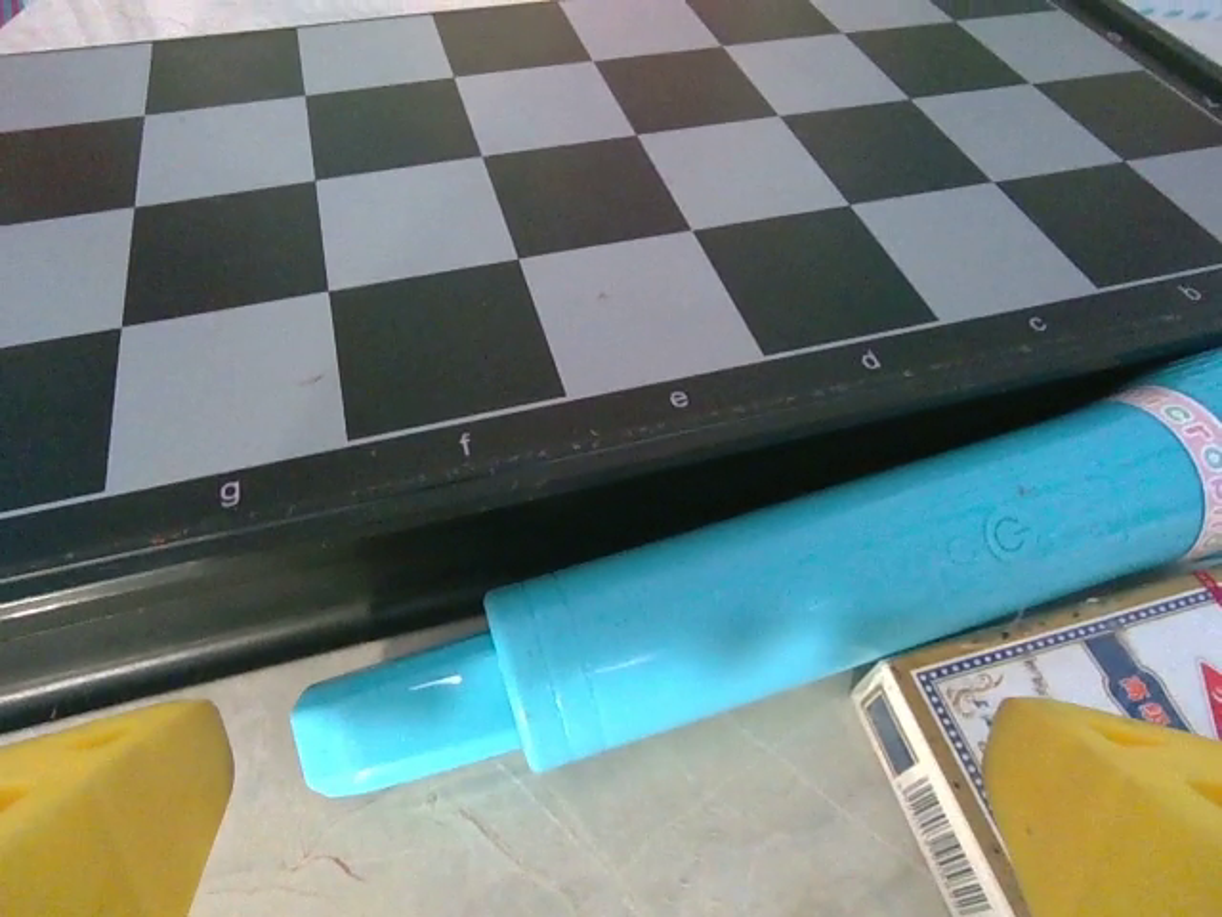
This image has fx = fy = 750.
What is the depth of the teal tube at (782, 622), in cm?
13.1
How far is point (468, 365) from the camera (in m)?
0.14
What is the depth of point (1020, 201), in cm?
17.9
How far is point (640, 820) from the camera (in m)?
0.13
